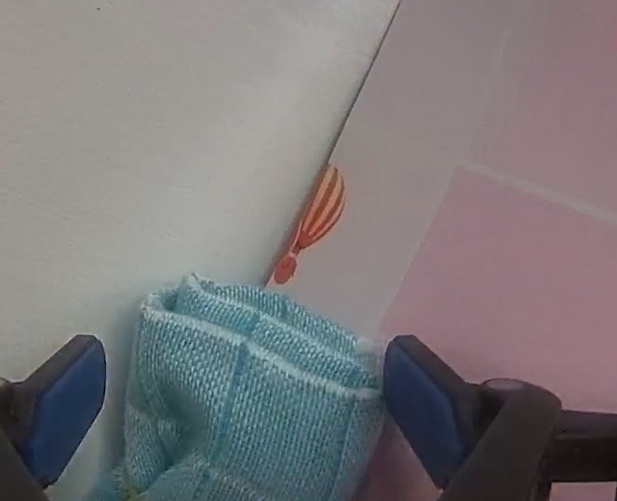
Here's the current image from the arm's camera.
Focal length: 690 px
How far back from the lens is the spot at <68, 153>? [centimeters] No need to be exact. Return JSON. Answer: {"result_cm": 15}
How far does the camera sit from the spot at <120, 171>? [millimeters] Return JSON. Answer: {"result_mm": 159}
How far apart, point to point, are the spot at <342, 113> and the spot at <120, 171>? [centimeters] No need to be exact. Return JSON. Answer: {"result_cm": 7}
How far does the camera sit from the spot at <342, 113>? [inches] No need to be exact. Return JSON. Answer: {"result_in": 8}
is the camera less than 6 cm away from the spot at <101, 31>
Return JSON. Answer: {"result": false}
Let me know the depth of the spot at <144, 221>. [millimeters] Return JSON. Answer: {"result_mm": 170}
